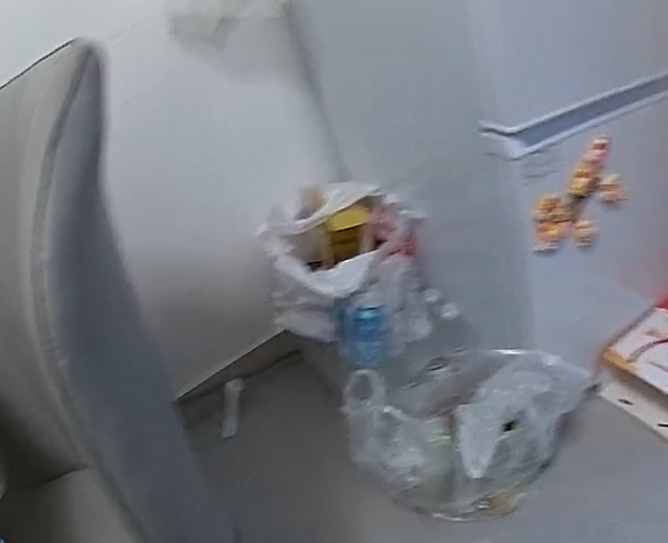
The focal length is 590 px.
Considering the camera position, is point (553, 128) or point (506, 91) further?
point (553, 128)

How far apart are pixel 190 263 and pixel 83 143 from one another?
874 mm

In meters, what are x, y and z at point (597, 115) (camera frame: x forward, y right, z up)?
(0.774, 0.360, 0.246)

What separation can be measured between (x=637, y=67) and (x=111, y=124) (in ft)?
2.94

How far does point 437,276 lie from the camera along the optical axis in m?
1.10

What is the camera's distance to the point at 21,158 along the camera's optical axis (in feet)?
1.25

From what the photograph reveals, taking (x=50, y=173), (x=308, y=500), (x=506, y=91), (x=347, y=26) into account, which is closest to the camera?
(x=50, y=173)

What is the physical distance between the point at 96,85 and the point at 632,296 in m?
0.94

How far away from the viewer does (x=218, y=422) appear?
130.5 centimetres

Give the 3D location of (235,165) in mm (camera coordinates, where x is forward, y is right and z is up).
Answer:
(1180, -201, 221)

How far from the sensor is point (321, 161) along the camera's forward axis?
123.8 cm

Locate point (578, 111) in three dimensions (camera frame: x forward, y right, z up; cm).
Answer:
(75.5, 32.2, 24.1)

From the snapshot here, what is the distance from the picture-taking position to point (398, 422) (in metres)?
0.88

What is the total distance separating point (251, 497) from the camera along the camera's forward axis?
3.600 ft

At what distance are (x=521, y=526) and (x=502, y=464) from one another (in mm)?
158

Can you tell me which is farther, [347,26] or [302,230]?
[302,230]

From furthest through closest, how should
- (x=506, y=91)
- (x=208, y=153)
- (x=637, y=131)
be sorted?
1. (x=208, y=153)
2. (x=637, y=131)
3. (x=506, y=91)

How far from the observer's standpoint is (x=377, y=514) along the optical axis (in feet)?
3.20

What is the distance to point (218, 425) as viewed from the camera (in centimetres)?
129.8

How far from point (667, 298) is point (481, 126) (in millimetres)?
590

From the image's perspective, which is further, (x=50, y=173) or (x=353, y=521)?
(x=353, y=521)

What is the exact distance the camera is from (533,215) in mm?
786

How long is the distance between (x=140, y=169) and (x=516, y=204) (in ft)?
2.34
